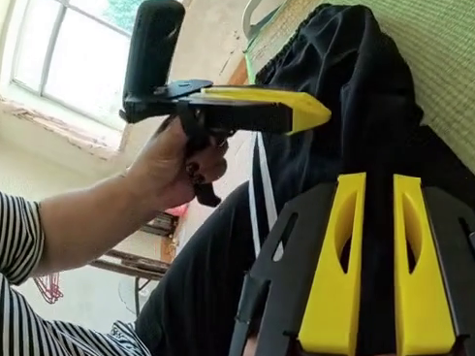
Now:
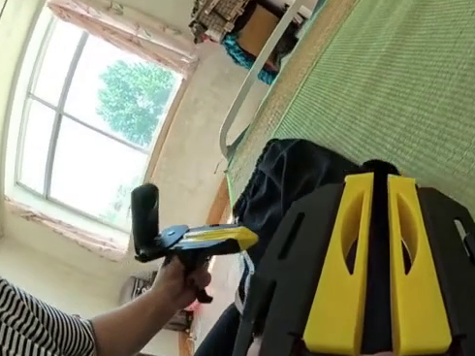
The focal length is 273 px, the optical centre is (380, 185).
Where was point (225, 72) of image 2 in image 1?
out of view
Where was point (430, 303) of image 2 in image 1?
moved
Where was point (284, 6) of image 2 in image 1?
out of view
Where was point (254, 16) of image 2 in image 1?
out of view
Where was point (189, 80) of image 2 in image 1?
out of view
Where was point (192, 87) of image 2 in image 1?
out of view
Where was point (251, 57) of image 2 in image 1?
out of view
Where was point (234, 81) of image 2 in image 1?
out of view
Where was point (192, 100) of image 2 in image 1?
out of view
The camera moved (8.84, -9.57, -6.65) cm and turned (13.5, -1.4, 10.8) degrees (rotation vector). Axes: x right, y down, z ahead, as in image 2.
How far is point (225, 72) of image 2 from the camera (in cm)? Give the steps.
In image 1: out of view, so can't triangulate
Depth ≈ 225.0 cm
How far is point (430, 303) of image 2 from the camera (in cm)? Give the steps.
In image 1: it moved, so can't triangulate
Depth ≈ 6.9 cm
